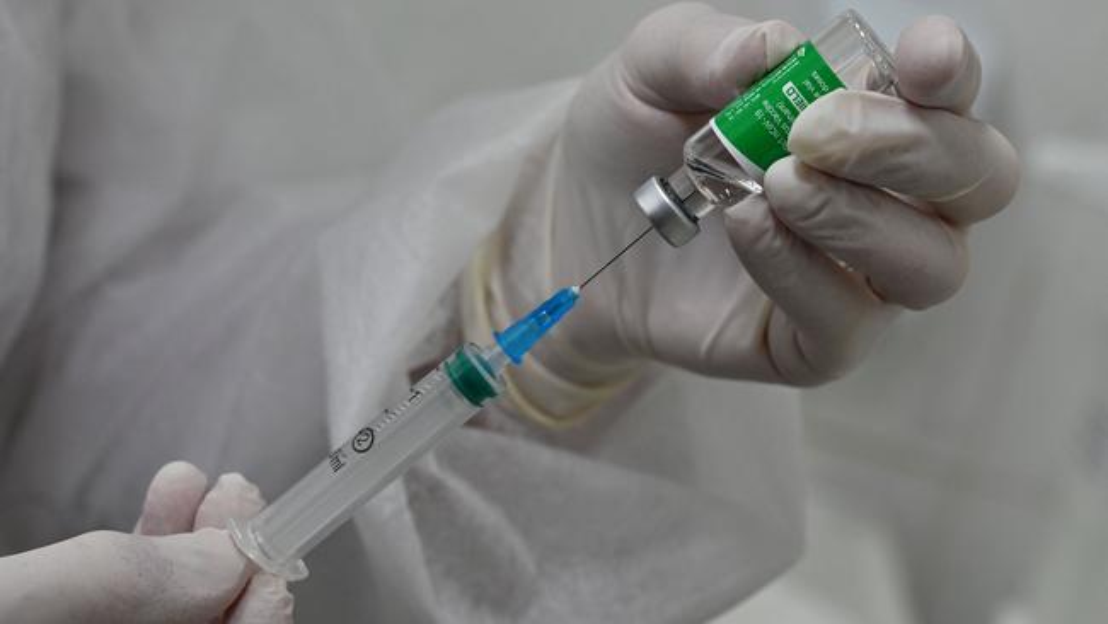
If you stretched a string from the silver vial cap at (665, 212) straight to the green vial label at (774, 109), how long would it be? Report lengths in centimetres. 2.8cm
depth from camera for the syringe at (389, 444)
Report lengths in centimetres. 28.8cm
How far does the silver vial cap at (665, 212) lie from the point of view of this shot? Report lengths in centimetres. 28.4cm
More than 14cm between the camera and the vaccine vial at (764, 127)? Yep
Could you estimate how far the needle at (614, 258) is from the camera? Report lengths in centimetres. 30.4cm
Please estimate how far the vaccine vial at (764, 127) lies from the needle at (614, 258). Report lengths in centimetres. 4.6cm
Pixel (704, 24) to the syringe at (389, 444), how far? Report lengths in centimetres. 9.7cm
